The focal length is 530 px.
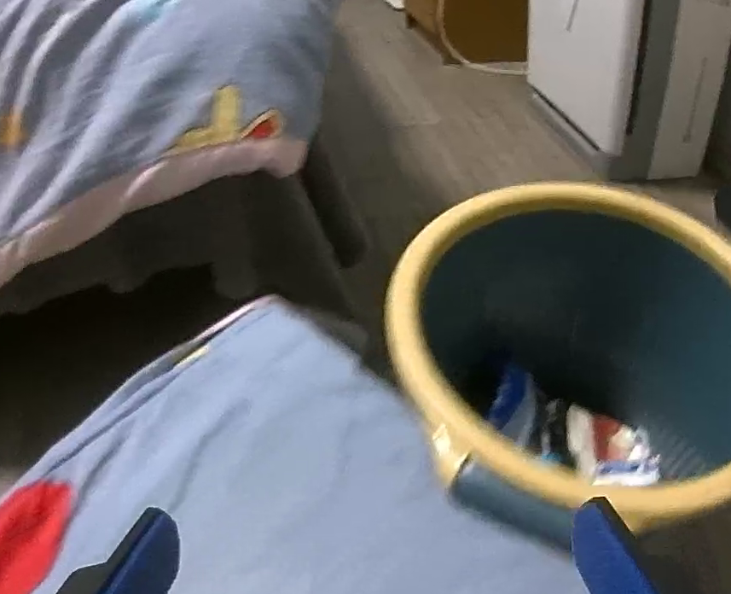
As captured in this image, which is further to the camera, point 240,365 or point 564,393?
point 564,393

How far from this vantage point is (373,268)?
2.389ft

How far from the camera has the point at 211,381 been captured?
0.990 ft

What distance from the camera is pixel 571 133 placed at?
0.941 metres

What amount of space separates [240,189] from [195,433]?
0.845 feet

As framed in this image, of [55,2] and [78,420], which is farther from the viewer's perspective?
[78,420]

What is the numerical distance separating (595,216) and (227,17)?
0.299m

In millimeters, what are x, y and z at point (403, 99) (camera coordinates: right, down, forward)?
(86, -462, 1162)

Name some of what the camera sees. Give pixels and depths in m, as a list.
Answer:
- quilt [241,486]: 0.255 m

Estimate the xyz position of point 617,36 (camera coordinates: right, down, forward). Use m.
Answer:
(0.391, -0.430, 0.697)

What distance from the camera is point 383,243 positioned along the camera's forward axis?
2.518 ft

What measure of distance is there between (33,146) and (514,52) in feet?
4.129

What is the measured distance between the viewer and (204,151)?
322mm

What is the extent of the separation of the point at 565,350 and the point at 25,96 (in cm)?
53.0

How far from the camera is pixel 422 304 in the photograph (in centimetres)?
31.1

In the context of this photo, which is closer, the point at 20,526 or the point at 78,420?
the point at 20,526

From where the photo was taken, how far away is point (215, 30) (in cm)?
31.1

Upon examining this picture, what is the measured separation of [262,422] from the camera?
0.279m
